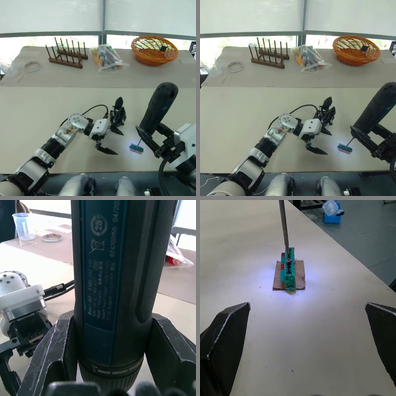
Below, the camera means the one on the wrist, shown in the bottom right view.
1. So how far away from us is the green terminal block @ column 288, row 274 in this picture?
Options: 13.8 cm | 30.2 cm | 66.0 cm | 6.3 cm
13.8 cm
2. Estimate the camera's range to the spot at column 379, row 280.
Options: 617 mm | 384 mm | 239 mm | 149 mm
149 mm
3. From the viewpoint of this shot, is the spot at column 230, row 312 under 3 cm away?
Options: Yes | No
No
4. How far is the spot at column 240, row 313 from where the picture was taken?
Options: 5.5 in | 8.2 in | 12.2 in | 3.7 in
3.7 in
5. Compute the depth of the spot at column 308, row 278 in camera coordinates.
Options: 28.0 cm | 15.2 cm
15.2 cm
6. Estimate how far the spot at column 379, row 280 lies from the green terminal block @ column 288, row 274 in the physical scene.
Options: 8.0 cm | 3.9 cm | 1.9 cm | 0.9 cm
8.0 cm
